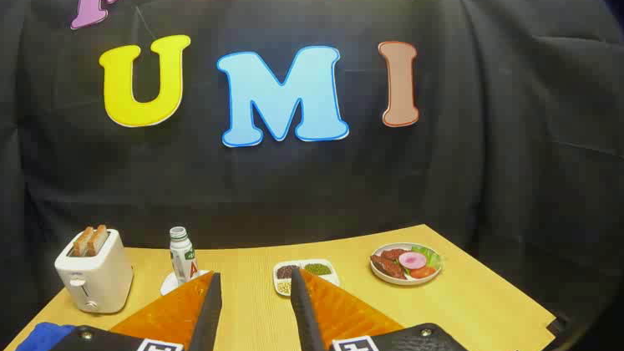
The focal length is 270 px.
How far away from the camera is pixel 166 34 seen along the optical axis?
23.94 inches

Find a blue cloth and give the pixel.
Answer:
(41, 343)

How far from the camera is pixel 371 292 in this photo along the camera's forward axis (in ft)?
1.939

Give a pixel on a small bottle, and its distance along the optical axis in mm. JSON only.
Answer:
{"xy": [182, 256], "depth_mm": 495}

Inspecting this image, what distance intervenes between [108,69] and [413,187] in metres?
1.096

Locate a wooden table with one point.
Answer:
(494, 310)

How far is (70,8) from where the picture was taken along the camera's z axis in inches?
18.14

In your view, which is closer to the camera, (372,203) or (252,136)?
(252,136)

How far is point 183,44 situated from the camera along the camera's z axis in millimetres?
629

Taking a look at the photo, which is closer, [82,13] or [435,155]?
[82,13]

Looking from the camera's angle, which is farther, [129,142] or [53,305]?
[129,142]

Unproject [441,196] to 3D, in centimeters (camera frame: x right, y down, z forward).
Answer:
(51.6, 9.7, 99.7)

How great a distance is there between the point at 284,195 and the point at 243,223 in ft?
0.519

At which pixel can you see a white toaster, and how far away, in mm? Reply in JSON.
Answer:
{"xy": [94, 270], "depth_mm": 355}

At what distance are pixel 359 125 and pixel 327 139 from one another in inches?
4.76

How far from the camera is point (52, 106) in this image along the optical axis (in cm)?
53.0

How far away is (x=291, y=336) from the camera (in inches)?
17.11

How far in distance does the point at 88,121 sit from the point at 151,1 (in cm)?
47.5

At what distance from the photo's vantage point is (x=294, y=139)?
790 millimetres

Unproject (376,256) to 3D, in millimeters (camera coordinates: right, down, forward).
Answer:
(188, 258, 726)

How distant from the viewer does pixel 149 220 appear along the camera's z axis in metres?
0.710
